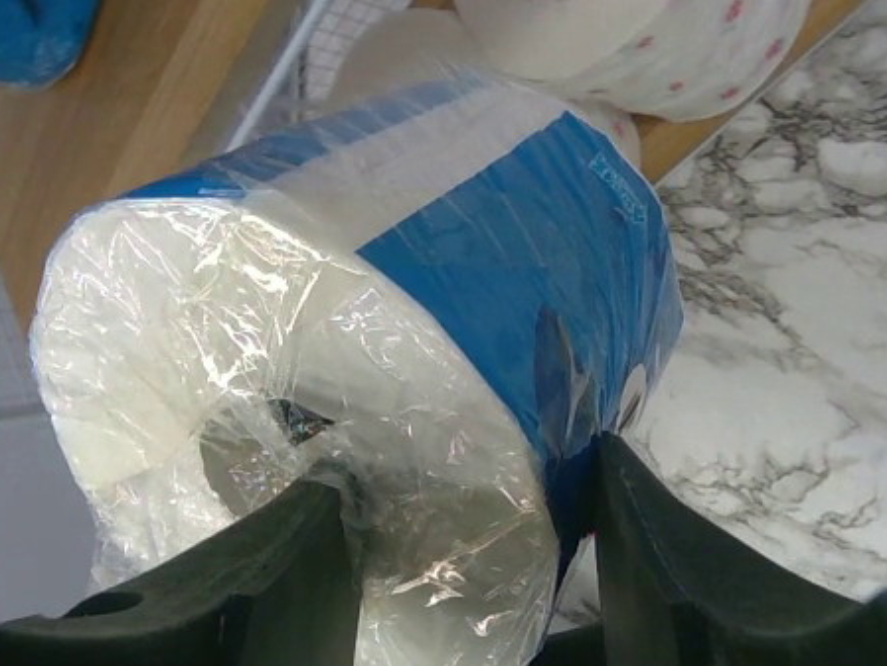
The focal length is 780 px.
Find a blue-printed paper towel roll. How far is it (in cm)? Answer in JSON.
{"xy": [417, 289], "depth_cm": 11.1}
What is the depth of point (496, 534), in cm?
12.1
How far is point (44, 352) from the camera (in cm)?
13.6
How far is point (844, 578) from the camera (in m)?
0.37
